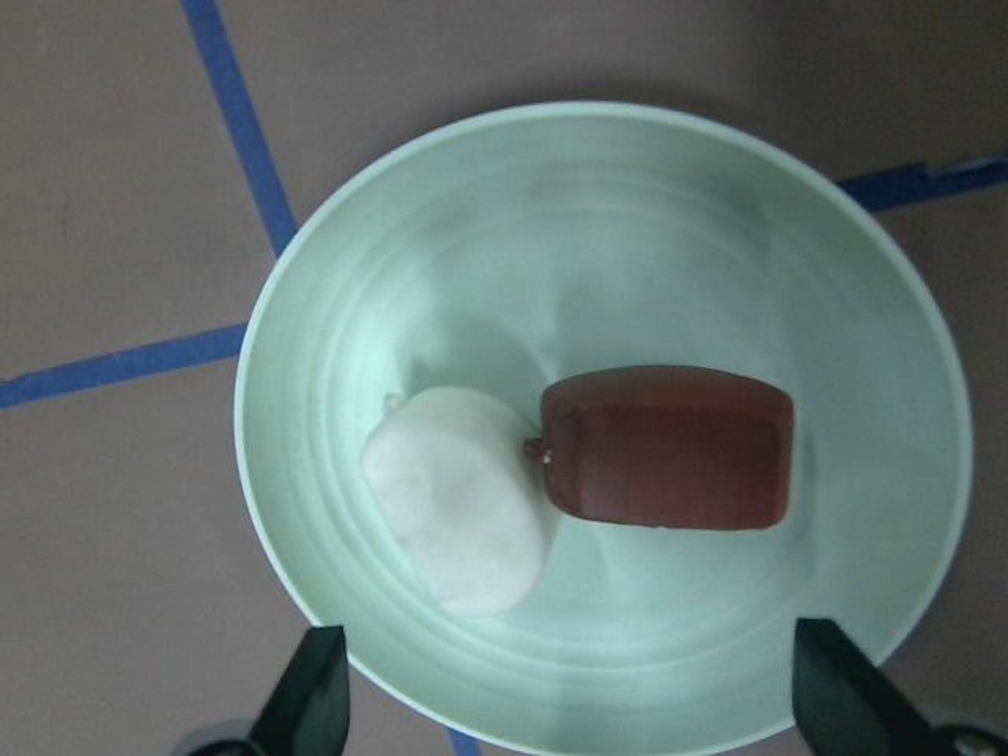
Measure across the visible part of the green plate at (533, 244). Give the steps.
True size ≈ 19.9 cm
Opposite edges: (237, 429), (969, 429)
Size in pixels = 969 − 237 = 732 px
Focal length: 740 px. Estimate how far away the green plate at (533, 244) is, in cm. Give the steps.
Distance from the camera = focal length × true size / size in pixels = 740 × 19.9 / 732 = 20.1 cm
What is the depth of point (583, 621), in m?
0.249
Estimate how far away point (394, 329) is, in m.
0.224
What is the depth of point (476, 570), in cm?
20.4
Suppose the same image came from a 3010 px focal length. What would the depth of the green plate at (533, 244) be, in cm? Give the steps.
Distance from the camera = focal length × true size / size in pixels = 3010 × 19.9 / 732 = 81.8 cm
